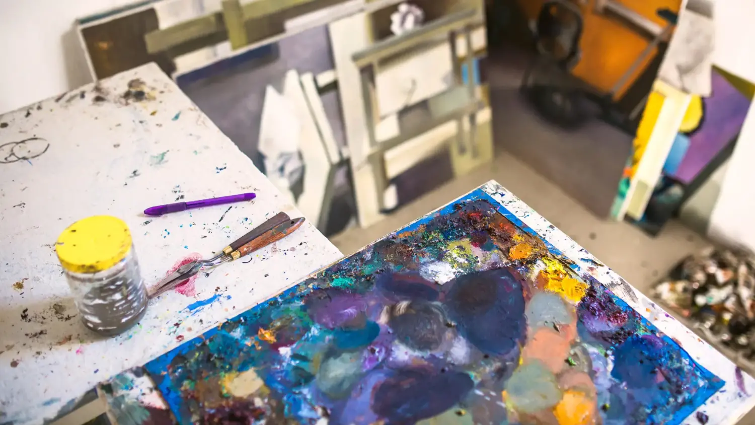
3D distance between the purple pen at pixel 198,204 and the yellow jar lid at pixel 93,243 (meters) ... 0.204
3D distance between the glass jar at pixel 103,274 and the surface at 29,9 (meters) ... 0.657
3D distance between the surface at 184,116 and the palette knife wooden handle at pixel 269,237 (meters) ... 0.295
3D distance between the surface at 157,308 and the surface at 131,180 (meters) ... 0.225
camera depth of the glass jar at pixel 103,274 (meters) ... 0.874
